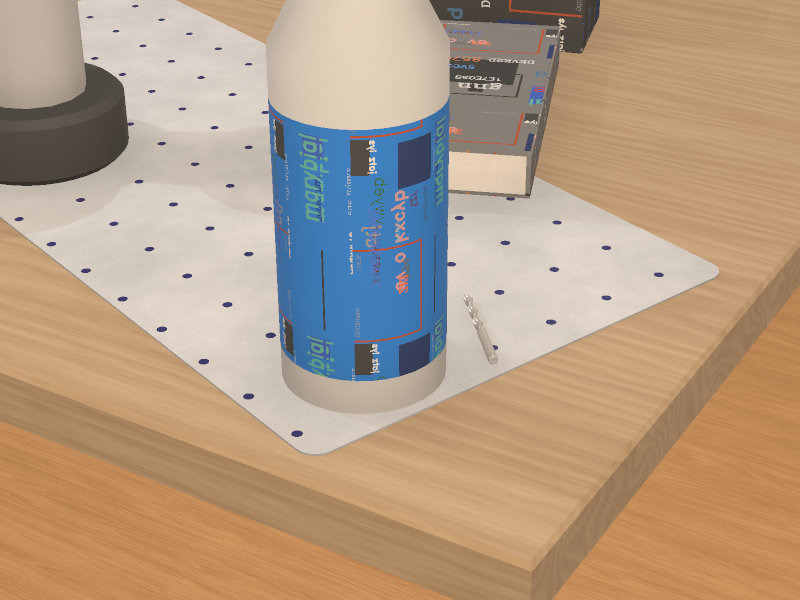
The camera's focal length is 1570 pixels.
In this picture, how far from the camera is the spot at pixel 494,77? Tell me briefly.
That's 839 mm.
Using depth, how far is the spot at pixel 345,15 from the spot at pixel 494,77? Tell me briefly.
Straight line: 314 mm.
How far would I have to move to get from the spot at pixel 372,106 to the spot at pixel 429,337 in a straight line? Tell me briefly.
103 mm
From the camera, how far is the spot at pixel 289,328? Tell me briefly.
602 mm from the camera.
